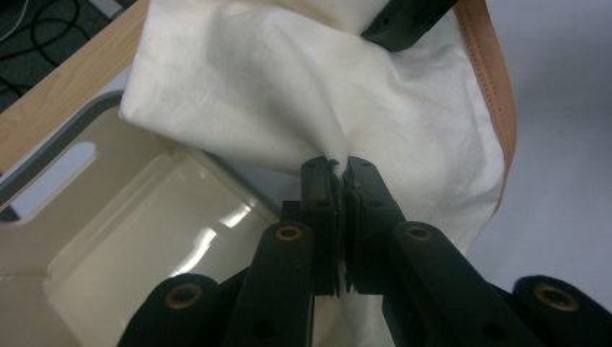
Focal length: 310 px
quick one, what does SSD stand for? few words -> Solid-state drive
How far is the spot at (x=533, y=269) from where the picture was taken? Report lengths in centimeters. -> 25 centimetres.
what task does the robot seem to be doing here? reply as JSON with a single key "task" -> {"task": "handling a white cloth next to a plastic bin"}
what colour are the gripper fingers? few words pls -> Black
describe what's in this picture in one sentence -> A black gripper is pinching a white cloth with brown trim over a pale surface, beside a cream plastic bin, with another black gripper-like part at the top.
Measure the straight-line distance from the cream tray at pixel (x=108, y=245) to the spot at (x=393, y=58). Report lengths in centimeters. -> 28 centimetres.
